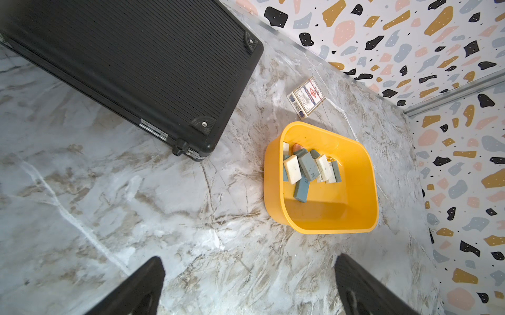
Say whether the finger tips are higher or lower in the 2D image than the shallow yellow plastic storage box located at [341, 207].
Lower.
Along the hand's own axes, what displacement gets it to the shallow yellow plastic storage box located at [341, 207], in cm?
Right by 19.8 cm / down by 16.6 cm / forward by 24.2 cm.
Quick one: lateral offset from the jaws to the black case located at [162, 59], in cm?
Left by 10.1 cm.
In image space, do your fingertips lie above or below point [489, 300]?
Above.
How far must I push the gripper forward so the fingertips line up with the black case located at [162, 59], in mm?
171 mm.
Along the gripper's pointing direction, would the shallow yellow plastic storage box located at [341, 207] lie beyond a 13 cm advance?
Yep.
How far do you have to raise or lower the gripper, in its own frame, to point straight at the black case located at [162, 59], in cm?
Up by 9.6 cm.
